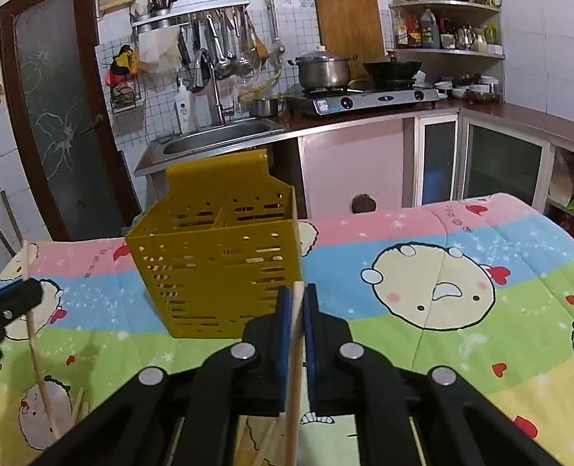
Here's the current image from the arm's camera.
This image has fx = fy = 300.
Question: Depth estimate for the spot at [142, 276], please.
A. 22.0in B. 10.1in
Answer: B

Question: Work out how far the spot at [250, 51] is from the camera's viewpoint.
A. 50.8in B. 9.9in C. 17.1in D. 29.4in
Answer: A

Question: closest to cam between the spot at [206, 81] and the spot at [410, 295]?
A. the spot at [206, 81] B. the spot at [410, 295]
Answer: B

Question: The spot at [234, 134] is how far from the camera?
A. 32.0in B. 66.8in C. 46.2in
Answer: C

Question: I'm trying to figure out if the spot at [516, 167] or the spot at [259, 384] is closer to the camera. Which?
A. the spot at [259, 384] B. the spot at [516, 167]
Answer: A

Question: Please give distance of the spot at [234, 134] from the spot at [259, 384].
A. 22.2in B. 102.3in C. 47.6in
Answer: C

